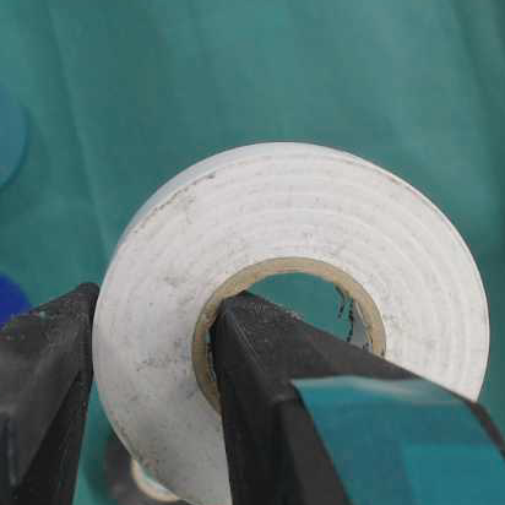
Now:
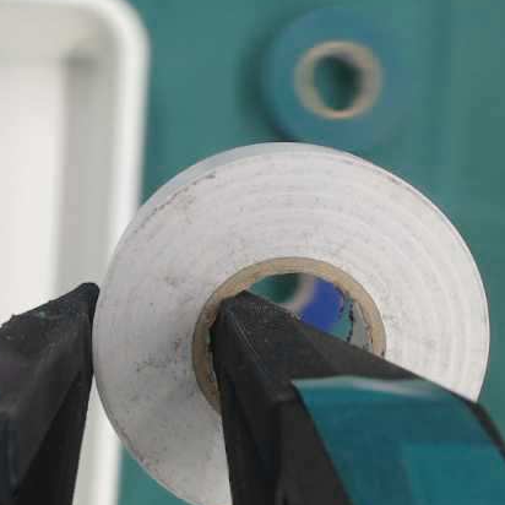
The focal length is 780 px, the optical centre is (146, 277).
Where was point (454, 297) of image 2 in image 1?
moved
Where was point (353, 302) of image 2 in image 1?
moved
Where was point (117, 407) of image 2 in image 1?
moved
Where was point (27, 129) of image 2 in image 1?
out of view
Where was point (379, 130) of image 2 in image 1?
[5, 162]
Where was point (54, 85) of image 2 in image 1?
out of view
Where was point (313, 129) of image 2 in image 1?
out of view
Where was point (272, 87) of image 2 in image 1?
out of view
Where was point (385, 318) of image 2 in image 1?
moved
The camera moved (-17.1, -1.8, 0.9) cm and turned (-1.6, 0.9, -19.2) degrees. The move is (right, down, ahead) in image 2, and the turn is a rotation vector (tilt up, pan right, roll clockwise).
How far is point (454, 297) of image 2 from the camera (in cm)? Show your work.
Same point in image 1: it moved, so can't triangulate
Estimated depth ≈ 13.1 cm
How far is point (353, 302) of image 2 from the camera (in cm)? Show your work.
Same point in image 1: it moved, so can't triangulate
Estimated depth ≈ 13.4 cm
